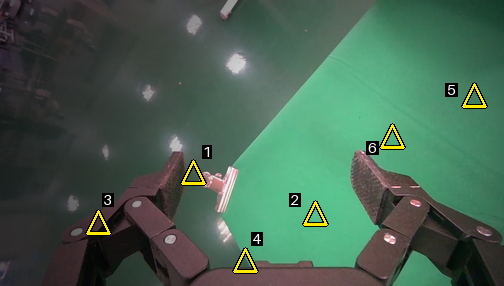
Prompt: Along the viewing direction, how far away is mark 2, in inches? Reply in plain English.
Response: Close to 13.7 in.

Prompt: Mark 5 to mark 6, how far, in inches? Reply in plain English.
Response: Somewhere around 3.4 in.

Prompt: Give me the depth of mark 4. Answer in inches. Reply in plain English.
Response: It's 15.9 in away.

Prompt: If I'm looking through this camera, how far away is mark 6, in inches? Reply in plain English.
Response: Maybe 12.1 in.

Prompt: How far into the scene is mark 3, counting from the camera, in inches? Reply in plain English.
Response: It's 3.8 in away.

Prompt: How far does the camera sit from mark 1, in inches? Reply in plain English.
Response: About 20.3 in from the camera.

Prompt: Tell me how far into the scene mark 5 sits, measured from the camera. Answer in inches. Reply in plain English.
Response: That's 10.5 in.

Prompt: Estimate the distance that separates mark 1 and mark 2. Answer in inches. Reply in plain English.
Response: I'd say 10.5 in.

